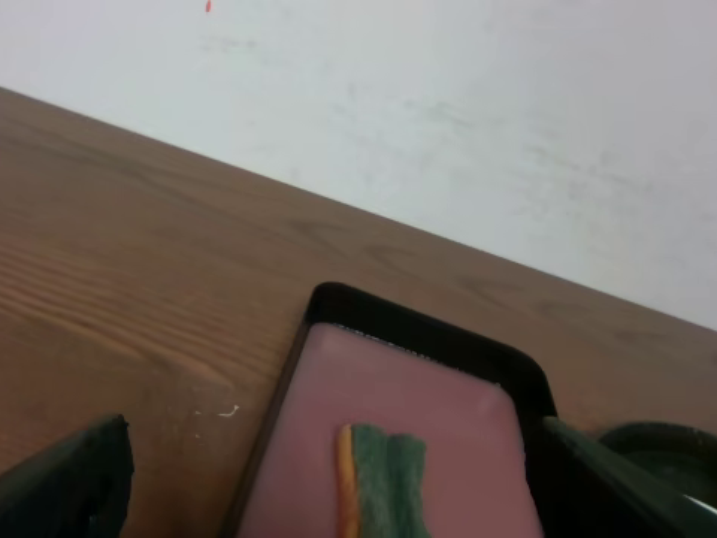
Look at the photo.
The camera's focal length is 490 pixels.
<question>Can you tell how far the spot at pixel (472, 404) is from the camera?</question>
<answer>37.9 centimeters</answer>
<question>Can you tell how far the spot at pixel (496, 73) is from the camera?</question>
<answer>53.4 centimeters</answer>
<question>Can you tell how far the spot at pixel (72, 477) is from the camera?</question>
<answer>7.2 centimeters</answer>
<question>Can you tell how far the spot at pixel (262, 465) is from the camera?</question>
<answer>27.0 centimeters</answer>
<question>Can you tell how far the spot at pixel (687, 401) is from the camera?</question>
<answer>50.9 centimeters</answer>
